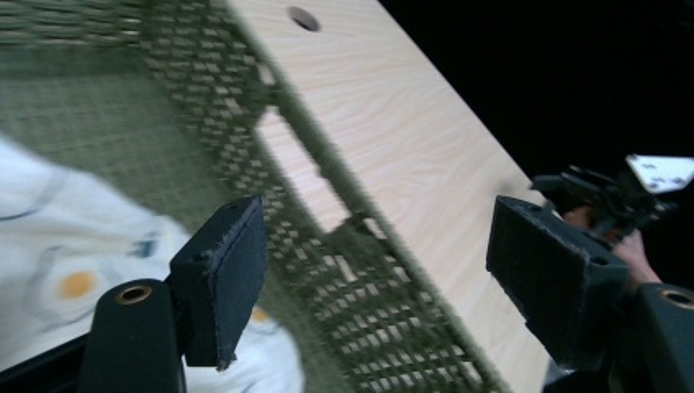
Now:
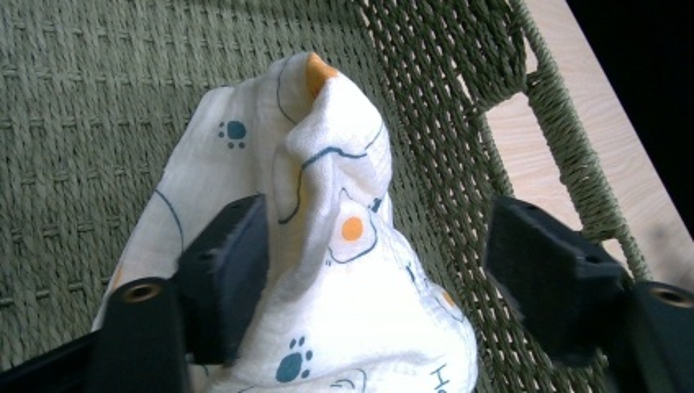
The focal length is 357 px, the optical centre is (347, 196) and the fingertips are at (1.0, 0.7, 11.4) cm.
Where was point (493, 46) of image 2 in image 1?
[240, 66]
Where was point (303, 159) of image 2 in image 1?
out of view
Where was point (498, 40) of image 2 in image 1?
[240, 59]
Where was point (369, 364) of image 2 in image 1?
out of view
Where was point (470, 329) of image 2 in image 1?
[285, 338]
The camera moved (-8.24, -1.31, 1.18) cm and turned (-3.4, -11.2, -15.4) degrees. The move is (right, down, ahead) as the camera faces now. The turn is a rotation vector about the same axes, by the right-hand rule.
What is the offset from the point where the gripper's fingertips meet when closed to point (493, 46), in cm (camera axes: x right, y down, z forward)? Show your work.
In image 1: (240, 66)
Lens distortion: small
Corrected for the turn = (240, 66) rotated by (3.4, 11.2, 15.4) degrees = (351, 31)
Disparity in x = 351 - 493 = -142 px
Pixels from centre = 351 - 347 = 4 px
Depth = (focal length * move right - pixels from centre * move ahead) / disparity = (357 * (-8.24) - 4 * 1.18) / (-142) = (-2941.68 - 4.72) / (-142) = -2946.4 / (-142) = 20.7 cm
Right of the camera ≈ 8.6 cm
Down from the camera ≈ -8.8 cm
Offset = (right, down, depth) - fingertips = (8.6, -8.8, 20.7) - (1.0, 0.7, 11.4) = (7.6, -9.5, 9.3) cm
Between the fingers? no
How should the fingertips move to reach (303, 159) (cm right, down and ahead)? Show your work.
In image 1: out of view, so can't triangulate
Depth ≈ 12.0 cm
Right of the camera = (x - centre x) * depth / focal length = (303 - 347) * 12.0 / 357 = -1.5 cm
Down from the camera = (y - centre y) * depth / focal length = (159 - 196) * 12.0 / 357 = -1.2 cm
Offset = (right, down, depth) - fingertips = (-1.5, -1.2, 12.0) - (1.0, 0.7, 11.4) = (-2.5, -1.9, 0.6) cm
Between the fingers? maybe
